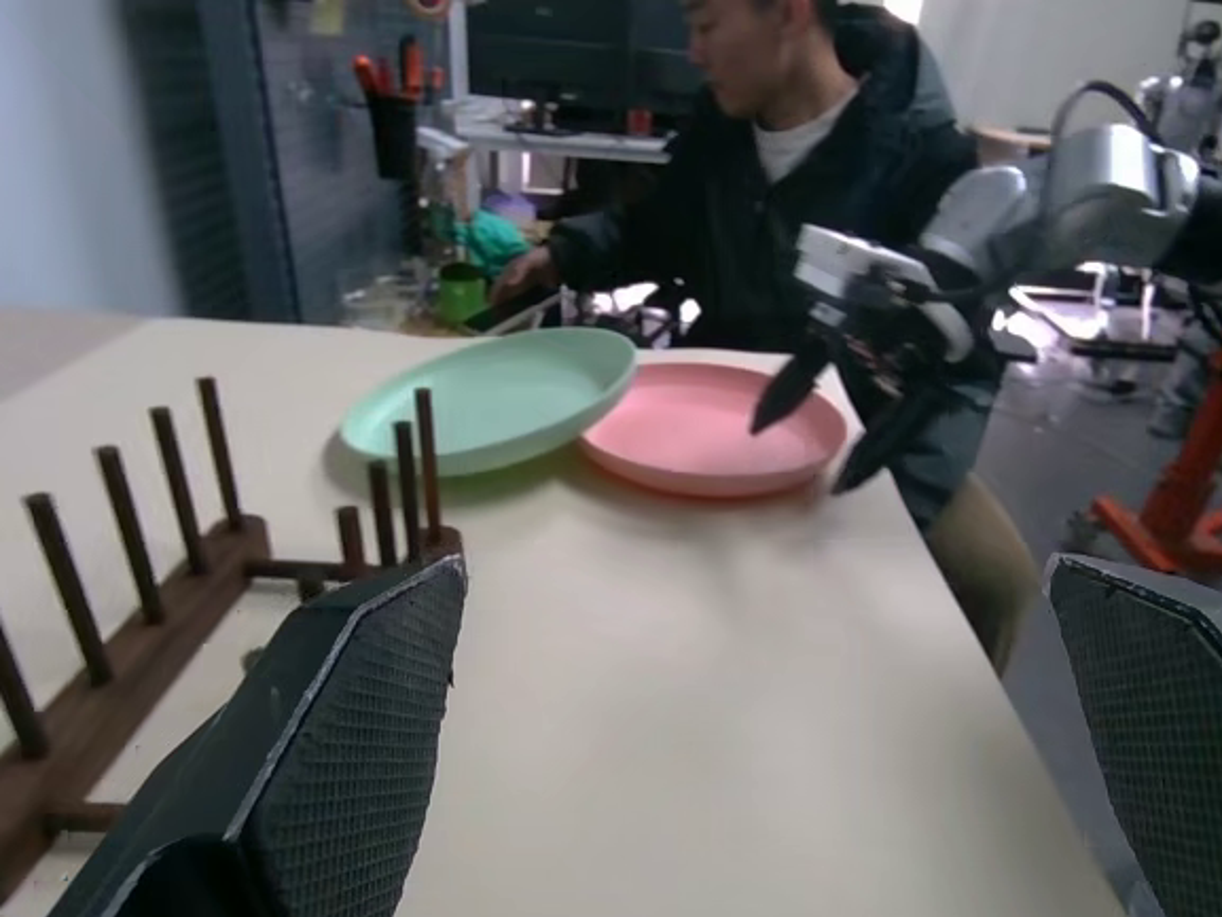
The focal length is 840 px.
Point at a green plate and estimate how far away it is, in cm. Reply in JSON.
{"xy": [515, 397], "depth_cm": 59.7}
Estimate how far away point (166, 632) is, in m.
0.336
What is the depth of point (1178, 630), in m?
0.076
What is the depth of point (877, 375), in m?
0.474
